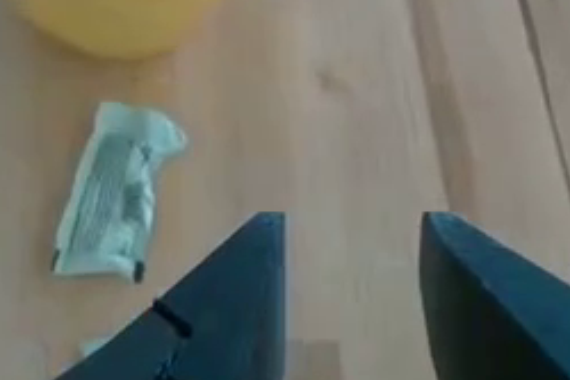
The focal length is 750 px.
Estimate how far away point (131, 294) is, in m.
0.230
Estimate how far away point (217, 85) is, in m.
0.258
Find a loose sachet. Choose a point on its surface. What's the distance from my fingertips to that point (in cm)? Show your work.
Where the fingertips would meet: at (370, 253), depth ≈ 10.9 cm
Loose sachet: at (117, 190), depth ≈ 23.5 cm
Ahead = object depth - fingertip depth = 23.5 - 10.9 = 12.6 cm
Right of the fingertips ≈ -6.8 cm
Down from the fingertips ≈ 0.2 cm
Straight-line distance = √(ahead² + right² + down²) = √(12.6² + (-6.8)² + 0.2²) = 14.3 cm
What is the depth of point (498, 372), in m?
0.079
